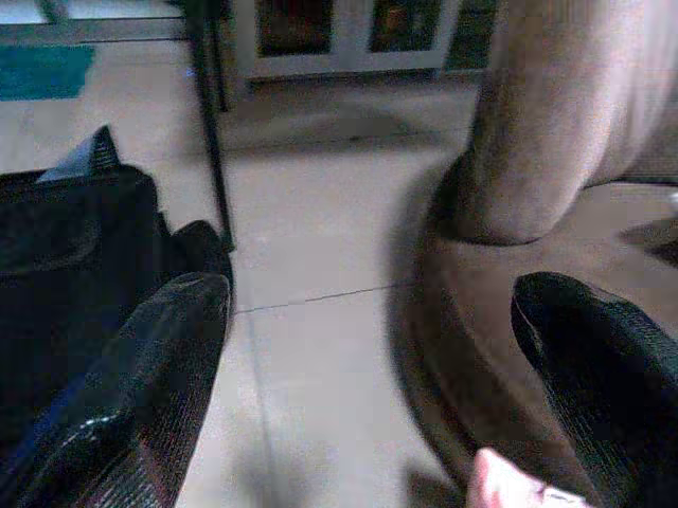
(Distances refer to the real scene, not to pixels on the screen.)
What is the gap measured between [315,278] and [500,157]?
1.816 ft

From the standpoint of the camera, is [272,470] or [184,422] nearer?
[184,422]

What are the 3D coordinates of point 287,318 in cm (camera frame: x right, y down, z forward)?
(-9.8, 14.1, 87.3)

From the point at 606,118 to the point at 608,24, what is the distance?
92mm

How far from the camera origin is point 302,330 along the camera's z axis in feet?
2.815

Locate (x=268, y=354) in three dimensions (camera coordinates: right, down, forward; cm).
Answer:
(-12.8, 20.1, 82.0)

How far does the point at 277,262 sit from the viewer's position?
963mm

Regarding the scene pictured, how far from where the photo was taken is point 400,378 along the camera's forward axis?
0.811 m

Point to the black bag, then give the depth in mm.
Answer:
(74, 255), 635 mm

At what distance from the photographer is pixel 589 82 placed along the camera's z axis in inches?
17.06

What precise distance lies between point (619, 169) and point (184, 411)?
2.409 ft

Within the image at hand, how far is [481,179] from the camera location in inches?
19.49

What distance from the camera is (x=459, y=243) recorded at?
0.576 meters

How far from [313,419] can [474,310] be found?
0.383 meters

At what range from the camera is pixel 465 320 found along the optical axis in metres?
0.515

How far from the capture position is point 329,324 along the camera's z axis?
2.861 ft

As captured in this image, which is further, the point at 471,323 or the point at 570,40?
the point at 471,323

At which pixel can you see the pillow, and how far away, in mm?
[509,485], 404 mm

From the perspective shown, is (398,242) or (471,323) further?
(398,242)

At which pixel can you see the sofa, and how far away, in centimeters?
(552, 139), 44.4 centimeters
